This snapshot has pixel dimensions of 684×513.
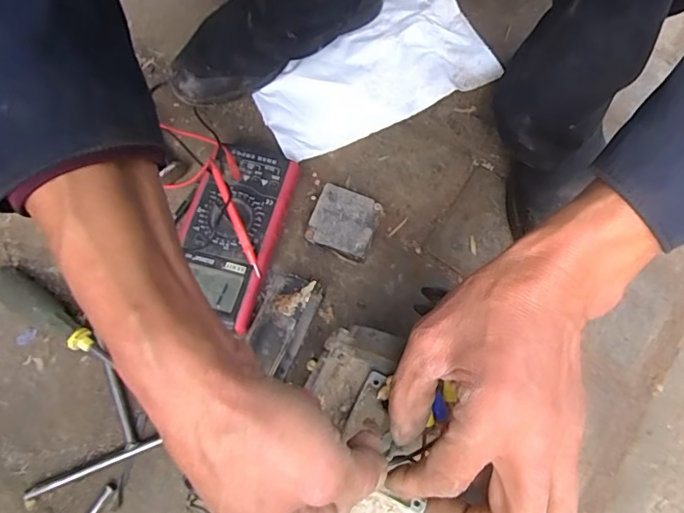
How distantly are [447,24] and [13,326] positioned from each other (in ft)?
1.886

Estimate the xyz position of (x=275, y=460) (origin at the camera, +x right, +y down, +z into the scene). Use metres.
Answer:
(-0.026, 0.080, 0.190)

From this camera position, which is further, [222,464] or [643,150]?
[643,150]

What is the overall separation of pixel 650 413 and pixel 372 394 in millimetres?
312

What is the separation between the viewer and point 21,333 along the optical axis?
47.8cm

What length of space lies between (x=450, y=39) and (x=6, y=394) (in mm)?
595

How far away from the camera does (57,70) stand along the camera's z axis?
0.620ft

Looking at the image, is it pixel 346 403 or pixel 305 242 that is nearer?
pixel 346 403

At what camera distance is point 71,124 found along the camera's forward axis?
0.190 m

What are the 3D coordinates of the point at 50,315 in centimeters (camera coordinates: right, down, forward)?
(-26.2, 5.3, 44.6)

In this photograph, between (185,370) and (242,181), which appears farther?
(242,181)

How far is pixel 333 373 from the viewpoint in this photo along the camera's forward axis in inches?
12.91

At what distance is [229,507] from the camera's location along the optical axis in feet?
0.650

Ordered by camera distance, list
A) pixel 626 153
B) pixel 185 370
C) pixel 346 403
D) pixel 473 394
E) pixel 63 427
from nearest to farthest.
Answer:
pixel 185 370 < pixel 473 394 < pixel 626 153 < pixel 346 403 < pixel 63 427

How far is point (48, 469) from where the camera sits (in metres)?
0.437

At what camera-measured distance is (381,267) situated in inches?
19.08

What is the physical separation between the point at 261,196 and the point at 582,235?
1.024 ft

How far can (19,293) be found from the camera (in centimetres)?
45.3

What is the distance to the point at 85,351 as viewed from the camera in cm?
46.0

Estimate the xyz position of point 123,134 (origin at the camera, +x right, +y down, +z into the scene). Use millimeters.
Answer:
(-91, -51, 205)

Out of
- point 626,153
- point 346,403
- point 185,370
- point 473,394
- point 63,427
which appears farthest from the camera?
point 63,427

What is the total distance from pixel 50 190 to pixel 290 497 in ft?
0.499

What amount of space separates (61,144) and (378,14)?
0.490 metres
